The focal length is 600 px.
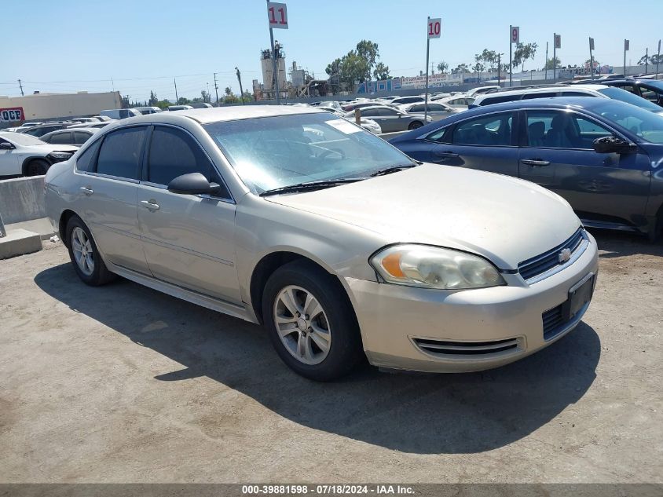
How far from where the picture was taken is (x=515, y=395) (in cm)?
333

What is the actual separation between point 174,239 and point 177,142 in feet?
2.46

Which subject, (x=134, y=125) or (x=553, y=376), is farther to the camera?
(x=134, y=125)

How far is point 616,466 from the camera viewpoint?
2.67 m

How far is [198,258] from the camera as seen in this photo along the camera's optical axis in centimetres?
422

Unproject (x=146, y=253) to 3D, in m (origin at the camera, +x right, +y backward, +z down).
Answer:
(-1.47, -4.74, 0.04)

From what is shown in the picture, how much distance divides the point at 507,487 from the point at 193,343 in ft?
8.49

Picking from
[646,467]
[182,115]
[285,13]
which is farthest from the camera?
[285,13]

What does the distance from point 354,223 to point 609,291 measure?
256 centimetres

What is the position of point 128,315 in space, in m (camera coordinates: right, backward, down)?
(-1.73, -5.08, 0.57)

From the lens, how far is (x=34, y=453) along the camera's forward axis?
3.18 meters

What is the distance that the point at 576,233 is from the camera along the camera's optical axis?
3.76 meters

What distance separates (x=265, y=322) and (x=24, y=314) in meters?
2.75

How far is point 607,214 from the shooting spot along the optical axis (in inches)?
232

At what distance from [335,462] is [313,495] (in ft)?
0.79

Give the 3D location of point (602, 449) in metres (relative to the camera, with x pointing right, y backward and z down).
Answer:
(1.27, -2.79, 0.94)

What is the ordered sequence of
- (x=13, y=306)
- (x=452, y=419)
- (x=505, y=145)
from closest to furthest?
(x=452, y=419)
(x=13, y=306)
(x=505, y=145)

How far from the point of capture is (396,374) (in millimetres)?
3668

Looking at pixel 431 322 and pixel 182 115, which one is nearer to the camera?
pixel 431 322

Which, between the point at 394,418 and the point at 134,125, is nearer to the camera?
the point at 394,418

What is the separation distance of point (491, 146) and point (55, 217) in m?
4.71

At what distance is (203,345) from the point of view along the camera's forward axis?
14.4 feet

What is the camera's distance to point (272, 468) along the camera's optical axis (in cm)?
287
